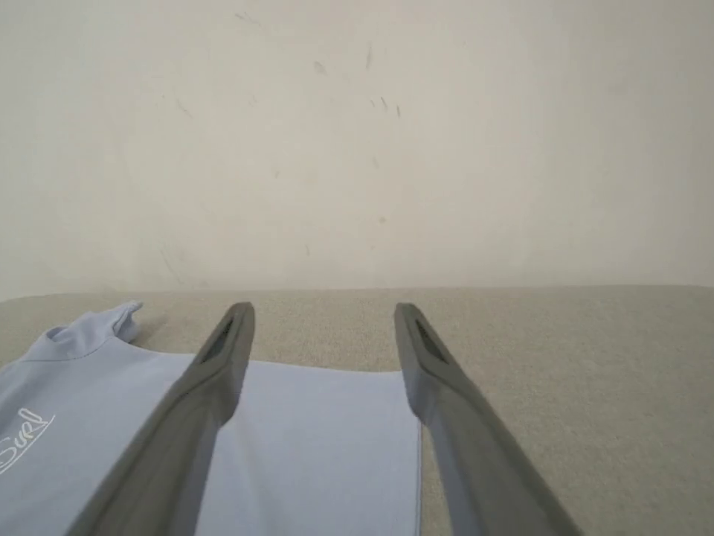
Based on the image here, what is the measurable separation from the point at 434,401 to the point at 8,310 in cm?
67.5

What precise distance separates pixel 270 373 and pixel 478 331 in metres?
0.210

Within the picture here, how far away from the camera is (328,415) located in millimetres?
291

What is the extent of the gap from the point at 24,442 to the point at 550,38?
2.216 ft

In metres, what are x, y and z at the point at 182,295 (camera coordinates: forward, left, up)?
(0.493, 0.244, -0.038)

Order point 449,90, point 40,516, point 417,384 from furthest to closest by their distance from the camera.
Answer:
point 449,90
point 40,516
point 417,384

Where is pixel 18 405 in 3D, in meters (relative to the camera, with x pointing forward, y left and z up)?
(0.315, 0.322, -0.131)

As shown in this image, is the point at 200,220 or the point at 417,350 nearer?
the point at 417,350

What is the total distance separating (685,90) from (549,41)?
7.34 inches

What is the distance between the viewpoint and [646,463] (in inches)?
9.77

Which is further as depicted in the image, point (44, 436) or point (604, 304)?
point (604, 304)

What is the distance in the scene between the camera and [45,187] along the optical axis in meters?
0.591

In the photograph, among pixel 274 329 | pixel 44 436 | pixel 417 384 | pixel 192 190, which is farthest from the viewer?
pixel 192 190

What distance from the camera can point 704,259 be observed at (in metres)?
0.593

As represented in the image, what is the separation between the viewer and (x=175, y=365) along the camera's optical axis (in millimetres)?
348

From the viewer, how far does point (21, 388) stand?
0.328 meters

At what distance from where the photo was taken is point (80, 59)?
470 mm

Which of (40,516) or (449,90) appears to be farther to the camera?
(449,90)

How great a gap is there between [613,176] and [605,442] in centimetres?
40.7

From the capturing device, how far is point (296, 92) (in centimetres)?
48.4

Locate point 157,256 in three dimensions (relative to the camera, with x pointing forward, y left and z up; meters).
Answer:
(0.658, 0.375, 0.022)

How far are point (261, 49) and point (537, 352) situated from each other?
471 mm

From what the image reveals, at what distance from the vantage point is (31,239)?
66.1 cm
